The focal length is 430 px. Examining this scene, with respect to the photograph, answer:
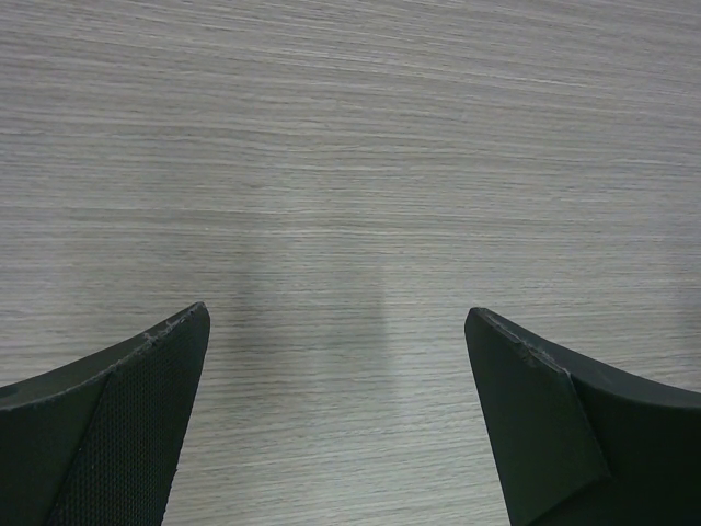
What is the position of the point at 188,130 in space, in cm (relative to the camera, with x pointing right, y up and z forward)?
(-8.6, 7.1, 22.6)

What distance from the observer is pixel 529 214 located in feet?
0.878

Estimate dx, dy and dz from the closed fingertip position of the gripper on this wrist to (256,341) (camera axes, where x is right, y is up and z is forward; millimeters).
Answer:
(-45, -21, 71)

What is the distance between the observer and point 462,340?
24.6 centimetres

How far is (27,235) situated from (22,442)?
180 millimetres

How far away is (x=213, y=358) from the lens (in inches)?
8.42

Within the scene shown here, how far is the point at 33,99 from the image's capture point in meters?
0.211

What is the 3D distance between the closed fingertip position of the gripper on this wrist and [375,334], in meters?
0.089

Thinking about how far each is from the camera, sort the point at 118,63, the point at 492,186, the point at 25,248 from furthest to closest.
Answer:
1. the point at 492,186
2. the point at 118,63
3. the point at 25,248

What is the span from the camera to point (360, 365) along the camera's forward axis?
0.756 feet

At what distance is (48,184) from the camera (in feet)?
0.680

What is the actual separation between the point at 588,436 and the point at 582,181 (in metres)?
0.245

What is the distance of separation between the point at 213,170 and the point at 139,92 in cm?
5.5

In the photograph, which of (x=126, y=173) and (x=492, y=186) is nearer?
(x=126, y=173)

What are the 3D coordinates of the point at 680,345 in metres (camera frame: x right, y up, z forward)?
(0.218, -0.053, 0.281)

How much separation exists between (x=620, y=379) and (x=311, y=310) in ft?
0.533

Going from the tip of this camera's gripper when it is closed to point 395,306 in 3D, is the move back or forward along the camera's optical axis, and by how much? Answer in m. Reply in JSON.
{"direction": "forward", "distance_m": 0.090}

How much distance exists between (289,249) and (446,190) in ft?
0.328

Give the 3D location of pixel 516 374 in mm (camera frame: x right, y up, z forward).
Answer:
(42, -28, 110)

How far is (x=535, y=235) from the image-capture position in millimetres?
267

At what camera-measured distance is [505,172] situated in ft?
0.878

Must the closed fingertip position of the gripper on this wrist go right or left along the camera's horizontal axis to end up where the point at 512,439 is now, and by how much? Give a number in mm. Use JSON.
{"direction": "right", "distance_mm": 46}

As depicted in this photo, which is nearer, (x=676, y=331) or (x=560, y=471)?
(x=560, y=471)

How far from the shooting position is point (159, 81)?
226 millimetres

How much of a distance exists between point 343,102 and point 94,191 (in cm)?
14.0

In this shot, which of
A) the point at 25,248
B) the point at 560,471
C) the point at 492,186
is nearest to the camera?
the point at 560,471

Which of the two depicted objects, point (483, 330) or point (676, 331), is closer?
point (483, 330)
